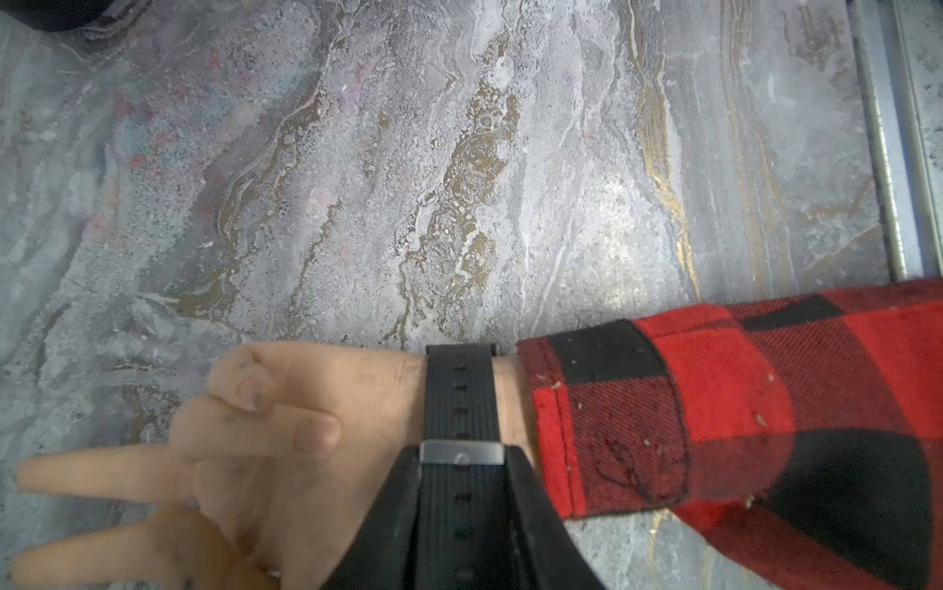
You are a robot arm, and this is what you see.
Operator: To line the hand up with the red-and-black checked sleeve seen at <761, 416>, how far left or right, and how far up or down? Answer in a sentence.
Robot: Jog 9.0 cm to the right and 0.8 cm up.
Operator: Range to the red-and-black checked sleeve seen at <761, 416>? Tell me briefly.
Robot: 10.0 cm or so.
